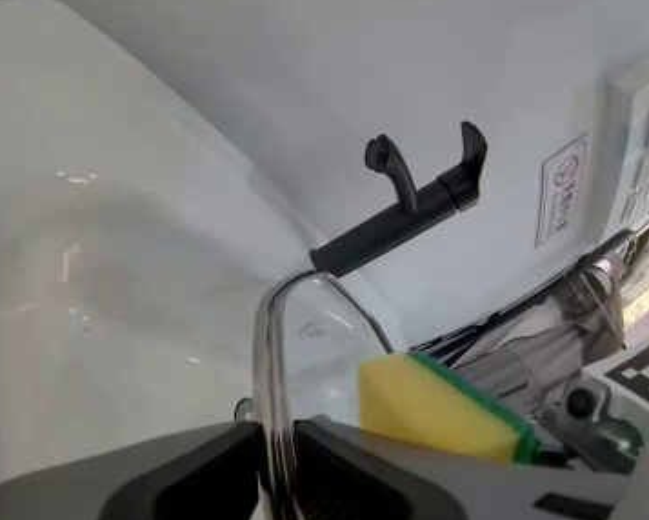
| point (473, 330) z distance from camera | 28 inches |
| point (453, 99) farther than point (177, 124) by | 5 inches |
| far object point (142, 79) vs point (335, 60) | point (335, 60) |
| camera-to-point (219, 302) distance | 9 inches |
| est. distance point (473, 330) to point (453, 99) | 24 inches |
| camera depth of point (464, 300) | 25 inches |
